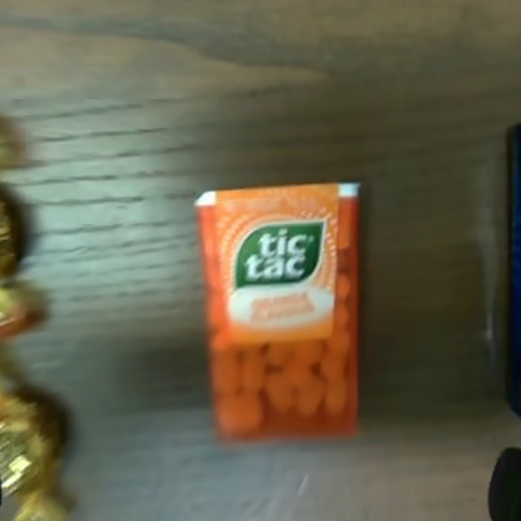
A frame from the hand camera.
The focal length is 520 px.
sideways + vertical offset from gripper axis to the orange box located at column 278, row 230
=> 0.7 centimeters right / 3.3 centimeters up.
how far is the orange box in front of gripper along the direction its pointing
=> 4.4 centimeters.
